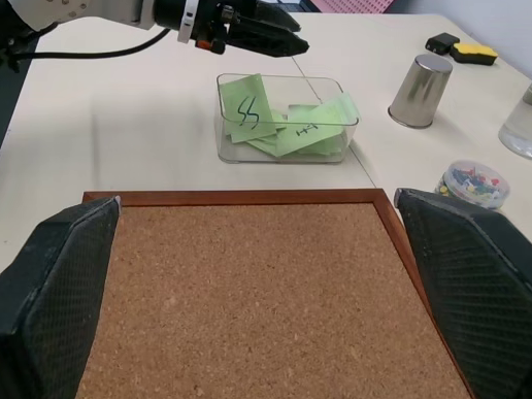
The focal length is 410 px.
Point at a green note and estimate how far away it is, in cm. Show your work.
Location: (247, 112)
Edges: (223, 116), (268, 103)
Size in pixels = √((268 - 223)² + (116 - 103)²) = 47 px
Real size ≈ 5.2 cm
Depth = focal length · real size / size in pixels = 410 · 5.2 / 47 = 45.4 cm
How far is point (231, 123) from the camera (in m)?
0.425
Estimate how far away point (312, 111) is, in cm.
50.8
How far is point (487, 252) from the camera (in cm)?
6.8
